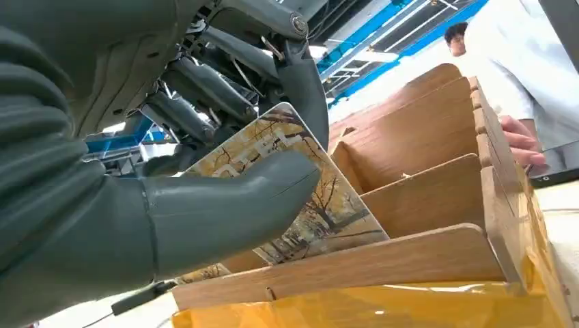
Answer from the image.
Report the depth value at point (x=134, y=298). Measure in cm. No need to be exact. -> 69 centimeters
